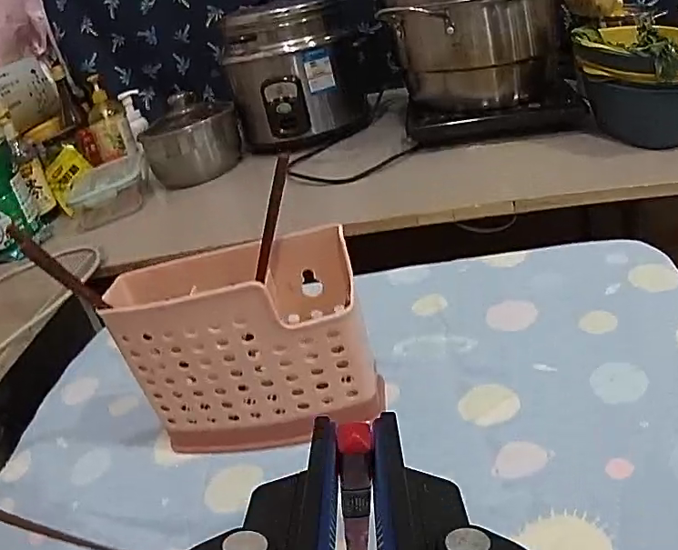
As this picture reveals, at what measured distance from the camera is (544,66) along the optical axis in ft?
2.561

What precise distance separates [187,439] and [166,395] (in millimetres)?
49

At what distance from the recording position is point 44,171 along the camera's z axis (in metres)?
1.036

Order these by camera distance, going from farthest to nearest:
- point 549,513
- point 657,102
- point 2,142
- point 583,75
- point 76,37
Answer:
point 76,37 → point 2,142 → point 583,75 → point 657,102 → point 549,513

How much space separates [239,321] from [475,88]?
573mm

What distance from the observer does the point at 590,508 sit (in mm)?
303

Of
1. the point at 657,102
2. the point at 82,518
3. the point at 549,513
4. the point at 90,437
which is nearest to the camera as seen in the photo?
the point at 549,513

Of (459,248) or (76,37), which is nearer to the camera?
(459,248)

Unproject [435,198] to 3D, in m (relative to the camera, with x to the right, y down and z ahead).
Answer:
(0.117, -0.094, 0.680)

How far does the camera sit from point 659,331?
16.48 inches

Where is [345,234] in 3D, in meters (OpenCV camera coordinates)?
(0.008, -0.049, 0.678)

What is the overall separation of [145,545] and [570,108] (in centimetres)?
77.3

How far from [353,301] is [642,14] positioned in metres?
0.819

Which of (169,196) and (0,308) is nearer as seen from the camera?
(0,308)

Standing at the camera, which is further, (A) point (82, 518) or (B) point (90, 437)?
(B) point (90, 437)

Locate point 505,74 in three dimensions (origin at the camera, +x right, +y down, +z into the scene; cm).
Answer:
(24.1, -29.6, 76.5)

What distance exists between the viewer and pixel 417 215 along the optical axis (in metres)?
0.658

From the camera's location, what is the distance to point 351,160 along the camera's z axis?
86.6 cm

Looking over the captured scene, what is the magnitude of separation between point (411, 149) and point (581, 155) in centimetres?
26.0

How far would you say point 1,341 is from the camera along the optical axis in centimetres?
57.9

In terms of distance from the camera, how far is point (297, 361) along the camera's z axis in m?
0.395

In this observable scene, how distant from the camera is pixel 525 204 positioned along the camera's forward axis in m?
0.629

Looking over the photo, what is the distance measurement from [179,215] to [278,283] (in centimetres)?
47.7
